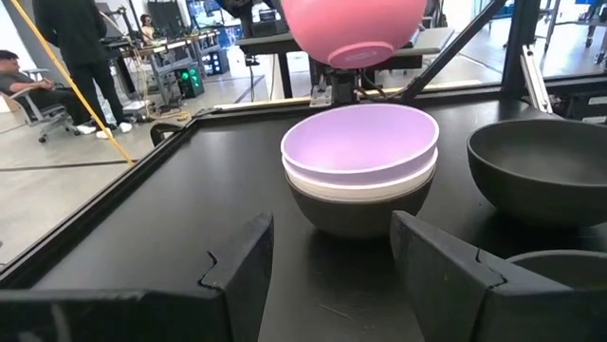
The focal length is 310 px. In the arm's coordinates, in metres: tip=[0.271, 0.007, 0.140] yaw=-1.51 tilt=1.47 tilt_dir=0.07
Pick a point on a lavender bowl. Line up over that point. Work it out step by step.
Lavender bowl: at (360, 142)
Spot straight below the gripper: below the picture
Error right in the picture ≈ 0.043 m
Error up in the picture ≈ 0.236 m
Picture right, in the arm's axes = (cos(yaw), sin(yaw)) = (cos(-1.51), sin(-1.51)) = (0.061, -0.998)
Picture up, in the arm's axes = (-sin(yaw), cos(yaw)) = (0.998, 0.061)
Move = error right × picture right + error up × picture up = 0.043 × (0.061, -0.998) + 0.236 × (0.998, 0.061) = (0.238, -0.029) m
Target = tip + move = (0.271, 0.007) + (0.238, -0.029) = (0.509, -0.022) m
Distance to move = √(0.238² + (-0.029)²) = 0.240 m
Lined up already (within 0.02 m)? 0.240 ≥ 0.02, so no
